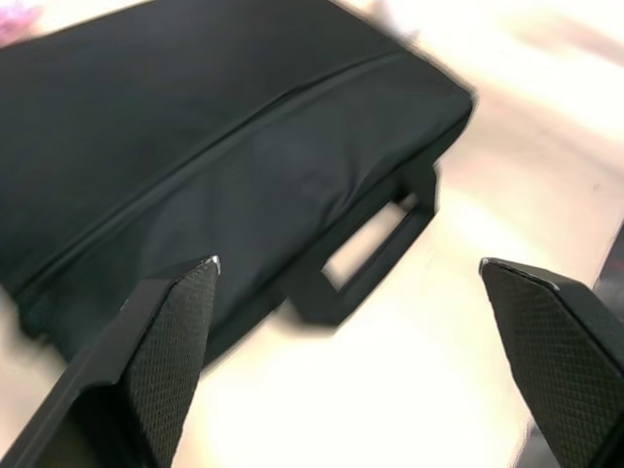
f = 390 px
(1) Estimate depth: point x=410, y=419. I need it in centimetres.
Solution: 22.4 centimetres
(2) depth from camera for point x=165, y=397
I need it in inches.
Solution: 2.7 inches
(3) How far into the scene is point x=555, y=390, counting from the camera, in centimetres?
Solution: 7.2 centimetres
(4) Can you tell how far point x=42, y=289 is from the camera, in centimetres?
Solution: 18.2 centimetres
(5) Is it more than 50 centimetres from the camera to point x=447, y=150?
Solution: No
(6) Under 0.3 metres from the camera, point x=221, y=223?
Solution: Yes
